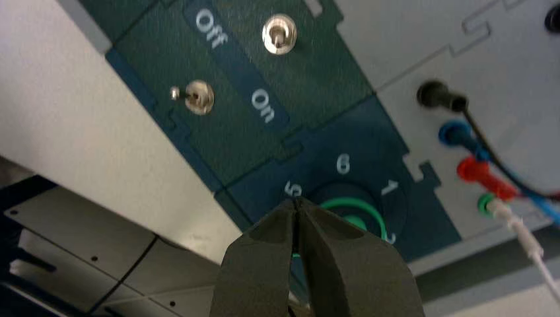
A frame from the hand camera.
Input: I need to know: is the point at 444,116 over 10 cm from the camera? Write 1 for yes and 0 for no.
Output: 1
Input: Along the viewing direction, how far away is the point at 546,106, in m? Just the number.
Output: 0.13
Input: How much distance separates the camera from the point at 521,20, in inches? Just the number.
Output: 5
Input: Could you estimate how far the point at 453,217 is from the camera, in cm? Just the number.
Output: 15
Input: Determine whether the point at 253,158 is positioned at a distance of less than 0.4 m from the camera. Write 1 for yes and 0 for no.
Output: 1
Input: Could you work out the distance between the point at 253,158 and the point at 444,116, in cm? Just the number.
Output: 10
